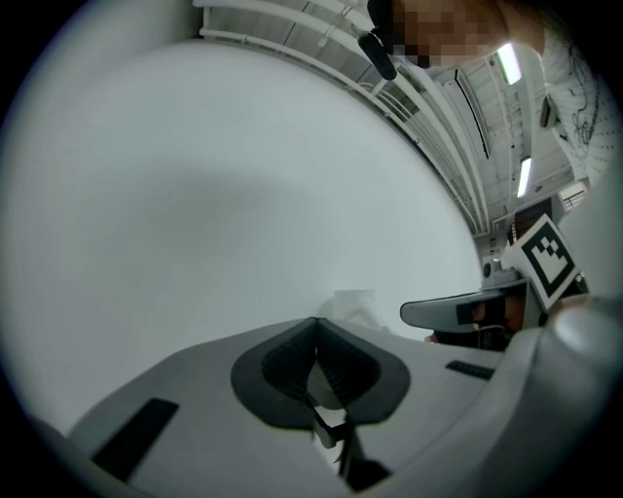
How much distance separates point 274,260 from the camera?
18.5 cm

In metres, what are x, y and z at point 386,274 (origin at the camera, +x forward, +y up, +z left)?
(0.287, -0.056, -0.156)

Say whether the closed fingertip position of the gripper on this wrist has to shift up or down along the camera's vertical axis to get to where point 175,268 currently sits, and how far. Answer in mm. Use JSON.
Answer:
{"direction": "up", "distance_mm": 31}

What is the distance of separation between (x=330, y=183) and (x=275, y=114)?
230mm

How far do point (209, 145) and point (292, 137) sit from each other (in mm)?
172

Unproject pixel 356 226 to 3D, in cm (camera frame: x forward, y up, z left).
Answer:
(28.3, 4.4, -8.8)

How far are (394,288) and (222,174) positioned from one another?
380mm

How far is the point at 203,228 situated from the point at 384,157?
0.67m

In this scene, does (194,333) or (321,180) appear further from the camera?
(321,180)

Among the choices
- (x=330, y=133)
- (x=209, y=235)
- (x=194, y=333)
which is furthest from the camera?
(x=330, y=133)

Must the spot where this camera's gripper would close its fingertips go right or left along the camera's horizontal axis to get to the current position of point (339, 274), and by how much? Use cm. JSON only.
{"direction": "right", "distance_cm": 3.4}

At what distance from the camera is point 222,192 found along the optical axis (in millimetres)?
174

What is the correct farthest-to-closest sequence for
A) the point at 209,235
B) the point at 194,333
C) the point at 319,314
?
1. the point at 319,314
2. the point at 209,235
3. the point at 194,333

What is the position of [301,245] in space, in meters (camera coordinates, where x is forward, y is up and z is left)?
(0.210, 0.003, 0.016)

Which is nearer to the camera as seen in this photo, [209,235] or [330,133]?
[209,235]

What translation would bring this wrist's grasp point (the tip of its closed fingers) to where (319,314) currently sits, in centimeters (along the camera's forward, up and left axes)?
(8.2, -3.9, -0.2)

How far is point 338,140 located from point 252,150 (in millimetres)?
272

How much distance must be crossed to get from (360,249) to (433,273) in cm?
38.9

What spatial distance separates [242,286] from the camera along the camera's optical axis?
0.16m

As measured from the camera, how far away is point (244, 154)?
0.677ft

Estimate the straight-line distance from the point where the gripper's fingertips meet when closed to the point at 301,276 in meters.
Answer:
0.09

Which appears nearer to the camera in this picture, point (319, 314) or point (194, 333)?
point (194, 333)

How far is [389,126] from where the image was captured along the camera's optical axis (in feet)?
2.90

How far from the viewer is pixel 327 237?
9.38 inches

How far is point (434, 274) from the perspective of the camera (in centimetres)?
43.7

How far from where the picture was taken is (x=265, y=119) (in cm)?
25.5

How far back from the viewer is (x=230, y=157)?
192 mm
